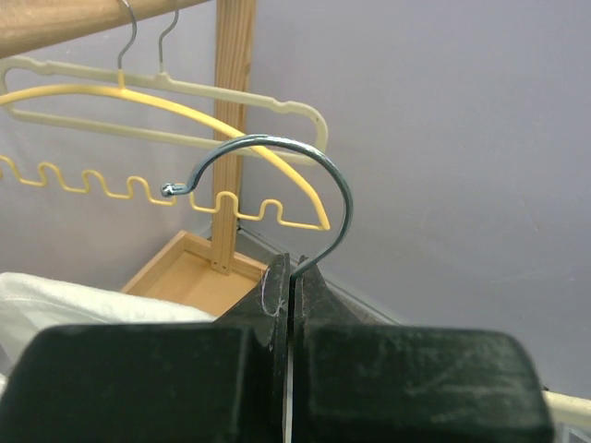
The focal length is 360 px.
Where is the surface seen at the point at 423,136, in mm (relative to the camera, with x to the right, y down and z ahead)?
(203, -139, 575)

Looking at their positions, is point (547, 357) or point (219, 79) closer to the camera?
point (219, 79)

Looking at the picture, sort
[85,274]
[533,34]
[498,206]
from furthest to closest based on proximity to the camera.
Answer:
1. [85,274]
2. [498,206]
3. [533,34]

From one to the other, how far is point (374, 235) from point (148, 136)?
0.481 metres

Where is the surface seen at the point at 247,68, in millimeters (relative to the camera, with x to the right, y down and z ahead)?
(-65, -205, 478)

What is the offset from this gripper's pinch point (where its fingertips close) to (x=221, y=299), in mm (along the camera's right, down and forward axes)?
(-150, 139, 590)

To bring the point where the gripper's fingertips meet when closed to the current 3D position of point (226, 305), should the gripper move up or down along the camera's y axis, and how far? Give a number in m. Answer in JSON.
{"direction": "down", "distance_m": 0.148}

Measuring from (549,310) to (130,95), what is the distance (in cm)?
68.5

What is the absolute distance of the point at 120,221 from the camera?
2.178 feet

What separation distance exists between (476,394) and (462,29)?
558 millimetres

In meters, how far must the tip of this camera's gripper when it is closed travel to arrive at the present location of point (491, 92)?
0.476

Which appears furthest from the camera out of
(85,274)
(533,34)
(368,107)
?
(85,274)

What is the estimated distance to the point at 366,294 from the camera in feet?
2.735

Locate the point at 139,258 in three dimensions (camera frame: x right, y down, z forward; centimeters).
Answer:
(-32.5, 7.4, 75.2)

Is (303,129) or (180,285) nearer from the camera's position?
(303,129)

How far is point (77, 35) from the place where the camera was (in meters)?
0.241

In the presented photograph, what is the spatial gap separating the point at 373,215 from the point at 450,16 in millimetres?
354

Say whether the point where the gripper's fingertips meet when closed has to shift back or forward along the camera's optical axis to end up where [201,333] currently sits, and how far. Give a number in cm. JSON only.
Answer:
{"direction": "back", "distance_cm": 11.6}

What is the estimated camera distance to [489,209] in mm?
571

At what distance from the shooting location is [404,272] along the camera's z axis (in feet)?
2.409

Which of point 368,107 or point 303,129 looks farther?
point 303,129

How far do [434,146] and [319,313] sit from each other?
0.549 m

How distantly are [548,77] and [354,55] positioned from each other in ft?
0.889

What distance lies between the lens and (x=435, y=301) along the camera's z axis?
726mm

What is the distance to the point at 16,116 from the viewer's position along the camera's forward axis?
0.394m

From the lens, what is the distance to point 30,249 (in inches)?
21.31

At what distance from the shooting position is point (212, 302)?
73.3cm
